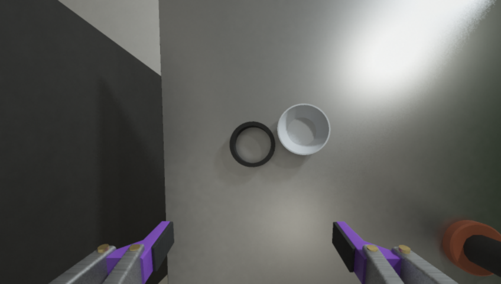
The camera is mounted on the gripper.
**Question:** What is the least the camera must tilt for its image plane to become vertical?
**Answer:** 81 deg

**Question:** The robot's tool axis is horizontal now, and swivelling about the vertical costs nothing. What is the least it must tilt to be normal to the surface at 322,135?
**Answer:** 31 deg

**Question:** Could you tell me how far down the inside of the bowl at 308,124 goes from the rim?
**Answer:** 3 centimeters

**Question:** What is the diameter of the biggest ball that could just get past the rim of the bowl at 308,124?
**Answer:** 9 centimeters

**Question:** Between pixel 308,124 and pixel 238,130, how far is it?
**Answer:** 14 centimeters

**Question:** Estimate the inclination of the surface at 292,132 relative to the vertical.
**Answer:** 90 deg

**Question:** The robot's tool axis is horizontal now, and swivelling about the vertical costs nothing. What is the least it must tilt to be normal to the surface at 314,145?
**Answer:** 31 deg

